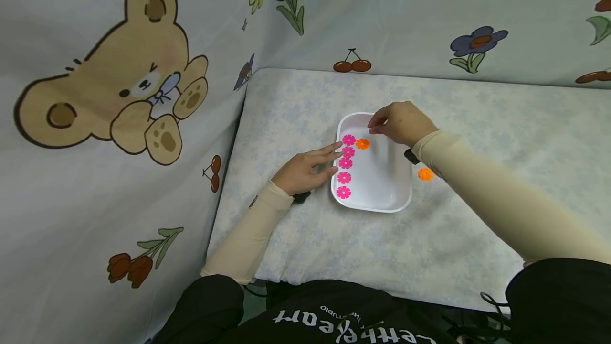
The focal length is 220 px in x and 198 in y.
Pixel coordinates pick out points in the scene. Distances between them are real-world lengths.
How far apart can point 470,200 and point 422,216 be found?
175mm

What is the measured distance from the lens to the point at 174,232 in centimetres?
39.0

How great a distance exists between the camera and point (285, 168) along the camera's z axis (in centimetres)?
45.1

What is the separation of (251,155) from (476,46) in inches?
22.69

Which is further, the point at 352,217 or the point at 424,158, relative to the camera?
the point at 352,217

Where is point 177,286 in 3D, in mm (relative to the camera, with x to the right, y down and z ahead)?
(-229, 232, 410)

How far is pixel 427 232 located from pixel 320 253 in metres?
0.237

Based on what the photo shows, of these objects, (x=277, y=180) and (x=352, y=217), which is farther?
(x=352, y=217)

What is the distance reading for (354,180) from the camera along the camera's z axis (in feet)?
1.728

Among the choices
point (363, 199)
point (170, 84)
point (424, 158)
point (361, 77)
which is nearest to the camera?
point (170, 84)

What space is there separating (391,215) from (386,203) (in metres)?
0.031

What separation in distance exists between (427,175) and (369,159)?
0.138 meters

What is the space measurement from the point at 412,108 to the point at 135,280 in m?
0.522

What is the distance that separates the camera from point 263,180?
540 millimetres

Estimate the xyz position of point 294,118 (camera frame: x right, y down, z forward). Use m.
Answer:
(-0.022, -0.157, 0.590)

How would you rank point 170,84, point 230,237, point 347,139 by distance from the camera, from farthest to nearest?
1. point 347,139
2. point 230,237
3. point 170,84

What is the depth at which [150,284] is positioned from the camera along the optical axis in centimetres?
34.0

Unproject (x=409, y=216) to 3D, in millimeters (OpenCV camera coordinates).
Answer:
(234, 108, 493)

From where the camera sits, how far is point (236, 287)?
412 mm

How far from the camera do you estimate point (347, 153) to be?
54.9cm

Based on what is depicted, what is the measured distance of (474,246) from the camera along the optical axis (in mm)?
465

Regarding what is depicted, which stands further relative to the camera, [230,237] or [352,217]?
[352,217]

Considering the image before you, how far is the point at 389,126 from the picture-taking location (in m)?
0.425
